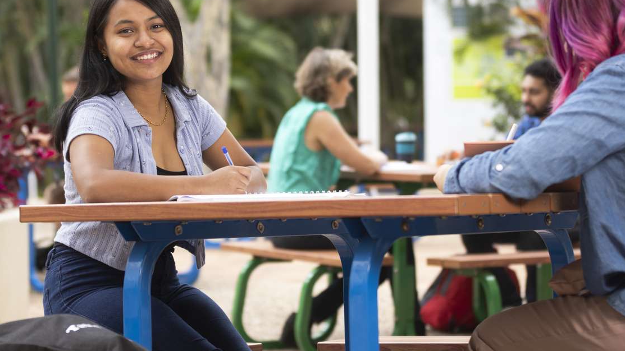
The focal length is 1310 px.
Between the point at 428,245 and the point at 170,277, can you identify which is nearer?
the point at 170,277

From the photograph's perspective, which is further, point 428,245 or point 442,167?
point 428,245

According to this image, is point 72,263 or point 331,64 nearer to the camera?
point 72,263

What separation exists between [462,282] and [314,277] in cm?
91

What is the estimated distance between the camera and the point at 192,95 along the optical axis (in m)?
3.81

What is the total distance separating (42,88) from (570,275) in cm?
2138

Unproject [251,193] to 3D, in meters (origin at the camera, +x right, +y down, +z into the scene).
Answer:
(-0.15, 0.05, 3.34)

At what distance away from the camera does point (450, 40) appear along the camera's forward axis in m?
17.3

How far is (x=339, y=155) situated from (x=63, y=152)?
3.00 meters

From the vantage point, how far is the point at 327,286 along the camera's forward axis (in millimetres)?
6932

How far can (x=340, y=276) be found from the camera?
6.86 metres

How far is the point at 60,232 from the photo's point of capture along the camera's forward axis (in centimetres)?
345

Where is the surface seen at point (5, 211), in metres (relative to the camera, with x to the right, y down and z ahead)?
(-1.63, 0.19, 6.97)

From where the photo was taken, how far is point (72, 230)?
3.42m

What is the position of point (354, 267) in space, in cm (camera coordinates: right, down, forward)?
(9, 20, 281)

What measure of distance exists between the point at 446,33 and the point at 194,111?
1390cm

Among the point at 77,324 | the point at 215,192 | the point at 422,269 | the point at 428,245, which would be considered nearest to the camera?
the point at 77,324

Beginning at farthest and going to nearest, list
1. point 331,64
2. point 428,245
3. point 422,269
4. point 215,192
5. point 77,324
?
point 428,245
point 422,269
point 331,64
point 215,192
point 77,324

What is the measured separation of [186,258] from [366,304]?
29.9ft

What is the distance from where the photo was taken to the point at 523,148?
2.69m

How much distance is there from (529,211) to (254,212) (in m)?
0.58

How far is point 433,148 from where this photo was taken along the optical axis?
16928mm

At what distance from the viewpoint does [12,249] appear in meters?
6.71
